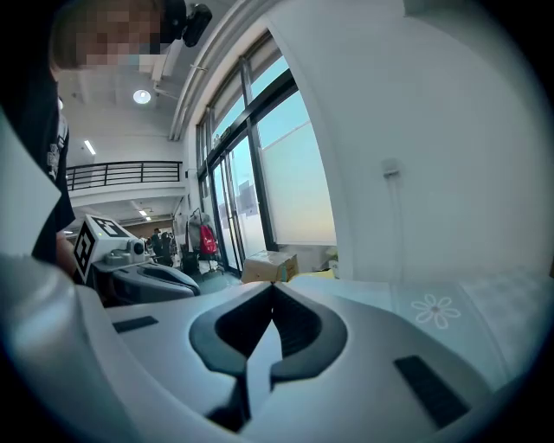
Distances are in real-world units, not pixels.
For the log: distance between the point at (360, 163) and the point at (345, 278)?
Estimated: 72 cm.
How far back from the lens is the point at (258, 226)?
180 cm or so.
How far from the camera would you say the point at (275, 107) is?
It's roughly 137 cm from the lens.
